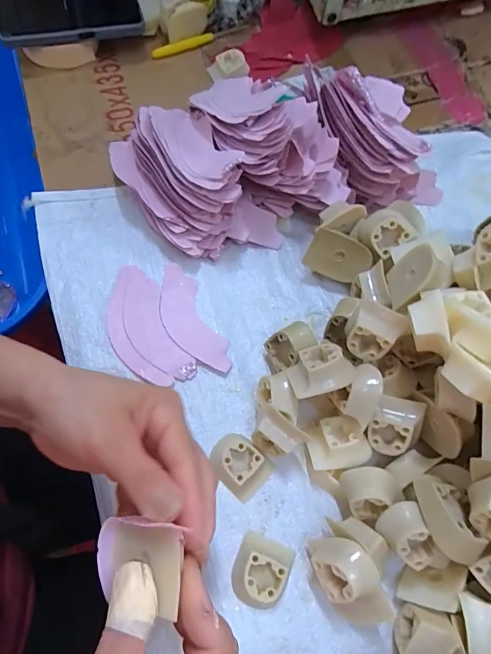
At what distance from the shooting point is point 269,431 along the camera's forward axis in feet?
1.035

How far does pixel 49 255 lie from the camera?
1.266 ft

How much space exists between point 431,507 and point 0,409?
0.291 metres

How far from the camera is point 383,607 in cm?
27.9

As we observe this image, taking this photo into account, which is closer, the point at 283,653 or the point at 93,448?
the point at 93,448

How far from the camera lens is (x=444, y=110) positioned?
0.510m

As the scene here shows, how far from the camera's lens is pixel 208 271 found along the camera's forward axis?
407mm

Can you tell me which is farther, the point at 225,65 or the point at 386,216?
the point at 225,65

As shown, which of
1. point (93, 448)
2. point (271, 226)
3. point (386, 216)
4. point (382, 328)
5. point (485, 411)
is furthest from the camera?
point (271, 226)

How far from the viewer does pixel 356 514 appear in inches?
12.30

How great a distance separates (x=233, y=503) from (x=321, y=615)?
0.335 ft

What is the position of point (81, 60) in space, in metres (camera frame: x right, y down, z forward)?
(-0.204, -0.319, 0.487)

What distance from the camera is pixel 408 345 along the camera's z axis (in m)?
0.347

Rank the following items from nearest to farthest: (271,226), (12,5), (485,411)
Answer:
(485,411)
(271,226)
(12,5)

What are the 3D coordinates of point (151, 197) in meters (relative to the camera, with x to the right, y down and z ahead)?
(-0.094, -0.121, 0.383)

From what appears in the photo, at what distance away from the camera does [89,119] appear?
17.80 inches

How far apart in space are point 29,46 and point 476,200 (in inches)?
19.86

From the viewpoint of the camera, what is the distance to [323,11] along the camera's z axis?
1.591 feet

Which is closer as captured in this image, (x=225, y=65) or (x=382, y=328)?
(x=382, y=328)

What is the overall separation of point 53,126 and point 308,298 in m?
0.346

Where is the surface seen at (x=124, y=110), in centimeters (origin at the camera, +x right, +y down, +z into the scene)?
(-14.4, -24.7, 46.6)

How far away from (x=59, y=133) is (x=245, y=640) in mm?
519

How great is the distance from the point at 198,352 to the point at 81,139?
28.3cm
